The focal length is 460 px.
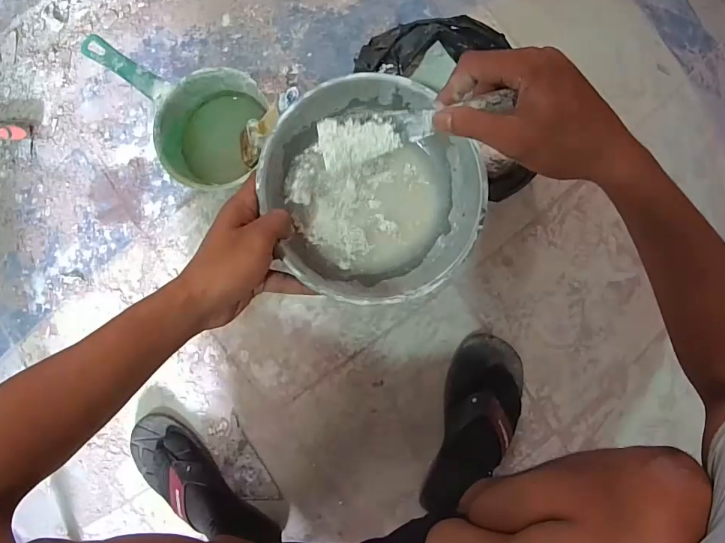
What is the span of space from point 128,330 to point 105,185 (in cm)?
36.5

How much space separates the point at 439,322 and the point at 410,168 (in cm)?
24.5

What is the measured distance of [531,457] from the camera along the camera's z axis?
2.117 ft

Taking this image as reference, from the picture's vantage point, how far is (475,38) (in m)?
0.474

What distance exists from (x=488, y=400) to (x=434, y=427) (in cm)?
9.2

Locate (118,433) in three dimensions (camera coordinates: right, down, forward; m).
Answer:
(-0.359, 0.250, 0.590)

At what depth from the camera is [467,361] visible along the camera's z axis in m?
0.590

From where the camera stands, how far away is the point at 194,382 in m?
0.594

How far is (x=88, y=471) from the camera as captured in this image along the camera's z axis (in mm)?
586

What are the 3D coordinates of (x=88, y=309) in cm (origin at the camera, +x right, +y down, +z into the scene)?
(-39.0, 5.9, 57.6)

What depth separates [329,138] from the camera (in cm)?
32.9

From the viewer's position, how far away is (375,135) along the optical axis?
327 mm

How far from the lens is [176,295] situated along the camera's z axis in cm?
32.0

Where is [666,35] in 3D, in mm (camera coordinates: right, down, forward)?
(564, -413, 619)

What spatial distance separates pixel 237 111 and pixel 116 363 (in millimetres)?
354

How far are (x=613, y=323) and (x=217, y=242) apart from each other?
59.1 cm

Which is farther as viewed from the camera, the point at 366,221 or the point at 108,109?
the point at 108,109

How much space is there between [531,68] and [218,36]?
480 millimetres

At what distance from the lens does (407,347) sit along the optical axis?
2.010 ft

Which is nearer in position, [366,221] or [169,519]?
[366,221]
